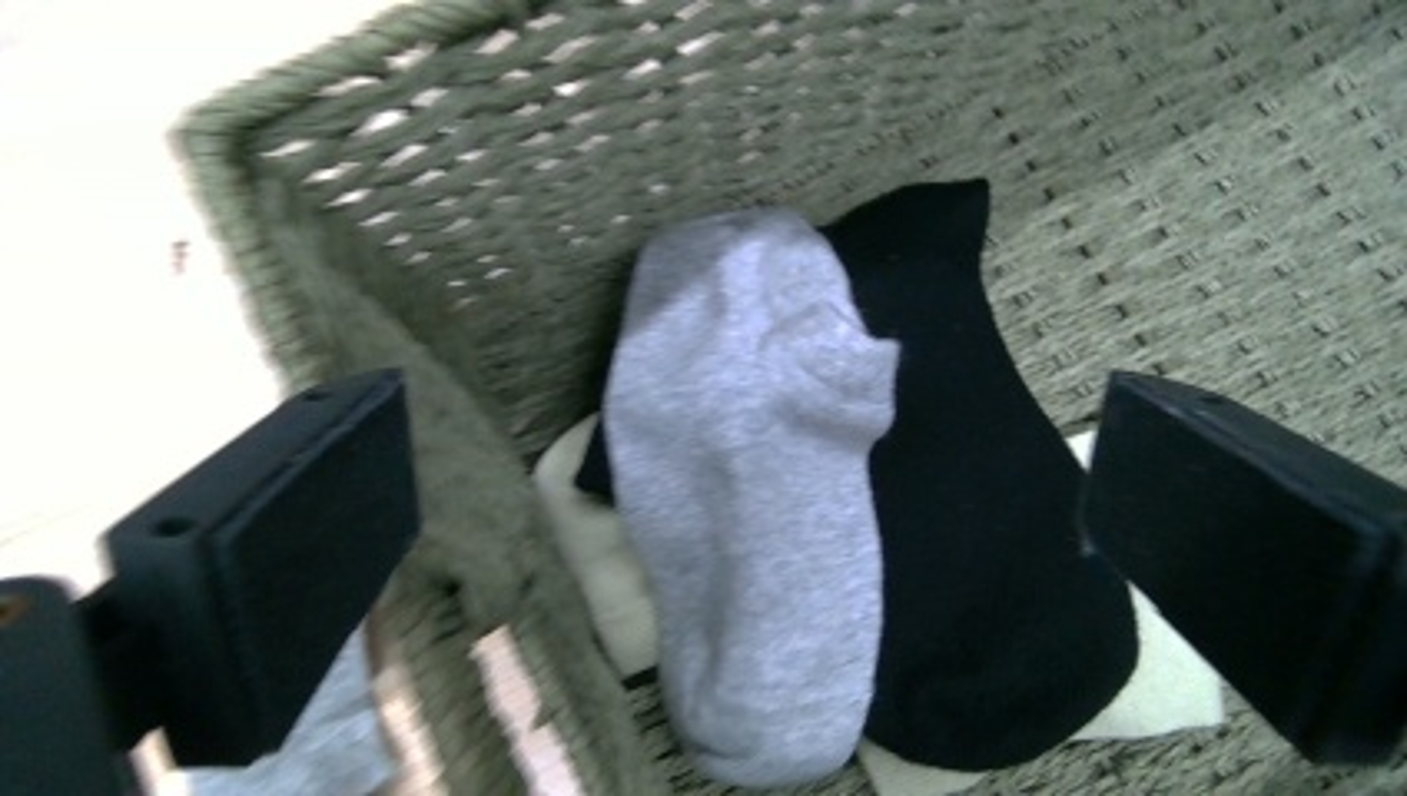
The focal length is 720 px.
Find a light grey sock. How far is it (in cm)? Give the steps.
Position in the image: (748, 389)
Edges: (616, 488), (871, 504)
Size in pixels = sqrt((871 - 616)^2 + (504 - 488)^2) = 256 px
Physical size: about 6.2 cm
Depth = focal length * physical size / size in pixels = 720 * 6.2 / 256 = 17.4 cm
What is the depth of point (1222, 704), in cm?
19.0
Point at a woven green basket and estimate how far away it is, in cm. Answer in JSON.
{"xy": [443, 174], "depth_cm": 14.8}
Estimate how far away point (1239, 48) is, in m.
0.23
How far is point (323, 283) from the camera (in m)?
0.12
